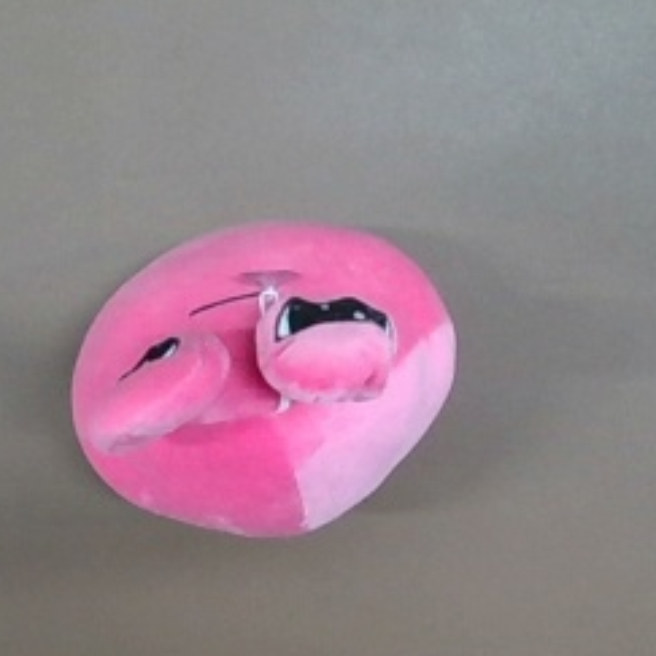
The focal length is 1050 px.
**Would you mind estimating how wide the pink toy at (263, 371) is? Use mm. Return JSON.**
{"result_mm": 182}

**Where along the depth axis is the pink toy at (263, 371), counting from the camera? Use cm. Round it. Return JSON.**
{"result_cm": 41}

